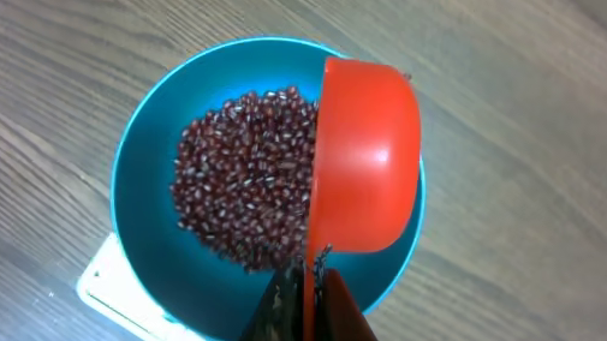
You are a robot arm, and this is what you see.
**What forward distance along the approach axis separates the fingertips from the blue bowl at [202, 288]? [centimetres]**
~10.3 centimetres

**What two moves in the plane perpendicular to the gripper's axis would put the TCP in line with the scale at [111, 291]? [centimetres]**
14.6 centimetres left / 13.6 centimetres down

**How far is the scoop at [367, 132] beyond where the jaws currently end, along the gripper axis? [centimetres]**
~2.2 centimetres

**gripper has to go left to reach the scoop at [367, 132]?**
No

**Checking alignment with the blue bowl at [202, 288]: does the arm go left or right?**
Left

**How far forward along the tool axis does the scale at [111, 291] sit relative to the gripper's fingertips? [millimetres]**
~132 millimetres

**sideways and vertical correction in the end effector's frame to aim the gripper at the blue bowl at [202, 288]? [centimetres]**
6.9 centimetres left / 10.3 centimetres down

